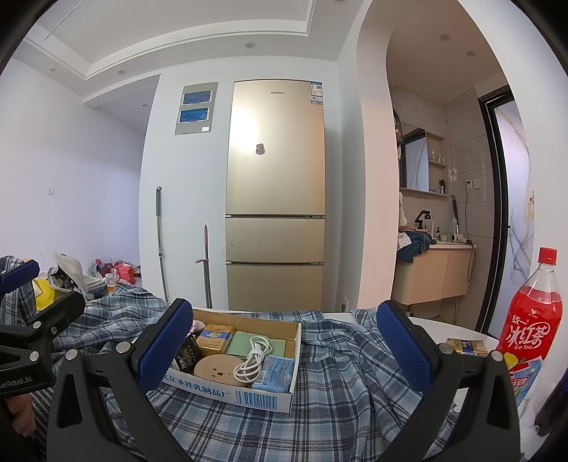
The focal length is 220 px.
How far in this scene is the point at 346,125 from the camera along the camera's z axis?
1.458 metres

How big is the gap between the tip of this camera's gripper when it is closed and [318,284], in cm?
106.1

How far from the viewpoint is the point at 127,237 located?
2819 mm

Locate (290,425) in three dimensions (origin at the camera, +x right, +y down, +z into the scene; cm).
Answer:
(0.9, 21.4, 18.0)

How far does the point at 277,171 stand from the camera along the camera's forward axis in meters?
1.099

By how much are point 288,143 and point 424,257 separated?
3.614 feet

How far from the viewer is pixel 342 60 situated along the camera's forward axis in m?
1.351

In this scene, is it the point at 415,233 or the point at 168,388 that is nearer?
the point at 168,388

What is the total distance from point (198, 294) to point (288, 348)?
1526 mm

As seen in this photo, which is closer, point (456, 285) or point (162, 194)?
point (456, 285)

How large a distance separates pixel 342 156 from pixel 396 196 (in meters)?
0.601

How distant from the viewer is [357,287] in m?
1.294

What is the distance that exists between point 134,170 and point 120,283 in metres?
3.332

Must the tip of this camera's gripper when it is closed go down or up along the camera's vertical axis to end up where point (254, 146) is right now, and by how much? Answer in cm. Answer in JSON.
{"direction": "up", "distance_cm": 51.7}

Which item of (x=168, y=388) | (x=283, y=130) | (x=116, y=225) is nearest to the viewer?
(x=168, y=388)

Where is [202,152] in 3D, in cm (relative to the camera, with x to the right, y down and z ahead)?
(-64.0, -67.0, 156.5)

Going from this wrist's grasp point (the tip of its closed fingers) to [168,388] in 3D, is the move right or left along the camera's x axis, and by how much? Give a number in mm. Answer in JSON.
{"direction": "left", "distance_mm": 158}

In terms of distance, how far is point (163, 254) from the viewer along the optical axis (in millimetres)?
1632

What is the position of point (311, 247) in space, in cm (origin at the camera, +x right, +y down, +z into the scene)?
(14.8, 5.4, 113.9)

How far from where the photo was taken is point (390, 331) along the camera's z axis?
0.082 metres

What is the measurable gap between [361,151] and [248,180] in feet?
2.369

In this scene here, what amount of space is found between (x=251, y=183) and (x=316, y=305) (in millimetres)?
744

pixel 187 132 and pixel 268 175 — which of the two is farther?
pixel 187 132

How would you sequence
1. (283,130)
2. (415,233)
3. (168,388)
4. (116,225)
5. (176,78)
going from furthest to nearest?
(116,225) > (176,78) > (415,233) > (283,130) > (168,388)

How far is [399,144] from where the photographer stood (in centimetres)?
126.8

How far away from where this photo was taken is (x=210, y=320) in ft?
1.298

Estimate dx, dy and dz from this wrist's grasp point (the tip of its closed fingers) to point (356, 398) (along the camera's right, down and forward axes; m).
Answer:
(0.094, 0.172, 0.085)
